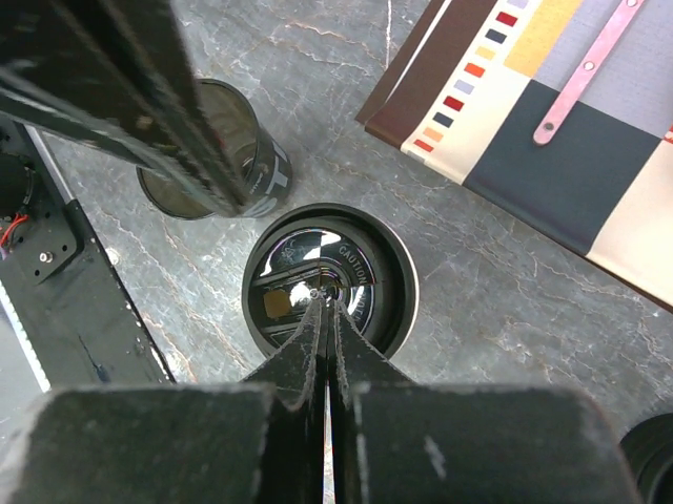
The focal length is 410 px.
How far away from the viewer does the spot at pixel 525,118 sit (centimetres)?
The camera is 28.7 cm from the spot at pixel 525,118.
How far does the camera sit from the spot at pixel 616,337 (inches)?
It's 10.4 in away.
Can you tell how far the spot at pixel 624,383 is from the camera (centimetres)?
About 26.2 cm.
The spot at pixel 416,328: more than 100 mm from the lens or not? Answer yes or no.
Yes.
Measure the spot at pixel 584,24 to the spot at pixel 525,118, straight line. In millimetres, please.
approx 73 mm
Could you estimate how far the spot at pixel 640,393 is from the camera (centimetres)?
Close to 26.0 cm.
